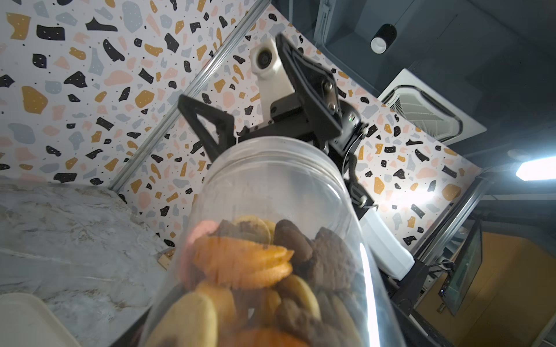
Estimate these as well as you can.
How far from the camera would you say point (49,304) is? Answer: 323 millimetres
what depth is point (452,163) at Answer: 742 millimetres
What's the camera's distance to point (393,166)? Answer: 746 millimetres
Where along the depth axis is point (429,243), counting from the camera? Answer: 673 millimetres
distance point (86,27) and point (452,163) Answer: 1160 millimetres
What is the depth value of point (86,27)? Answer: 424 millimetres
